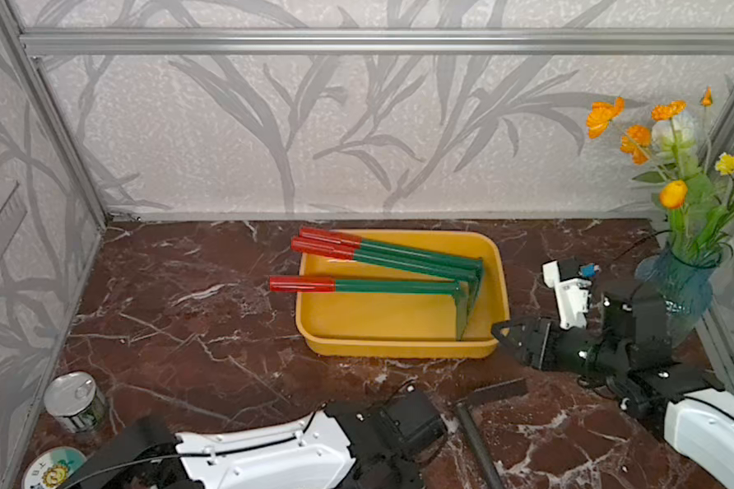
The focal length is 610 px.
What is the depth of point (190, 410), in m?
0.96
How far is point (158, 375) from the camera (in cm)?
101.0
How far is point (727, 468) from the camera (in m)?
0.53
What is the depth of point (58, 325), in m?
1.12
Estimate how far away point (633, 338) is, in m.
0.66
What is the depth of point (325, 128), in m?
1.12
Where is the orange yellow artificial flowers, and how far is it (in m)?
(698, 197), 0.891 m
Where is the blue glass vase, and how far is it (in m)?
(680, 278), 0.929 m
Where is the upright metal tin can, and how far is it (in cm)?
(73, 398), 91.5 cm
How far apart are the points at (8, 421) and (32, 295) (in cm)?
21.0
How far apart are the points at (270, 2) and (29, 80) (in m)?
0.42
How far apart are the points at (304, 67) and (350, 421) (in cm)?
64.6
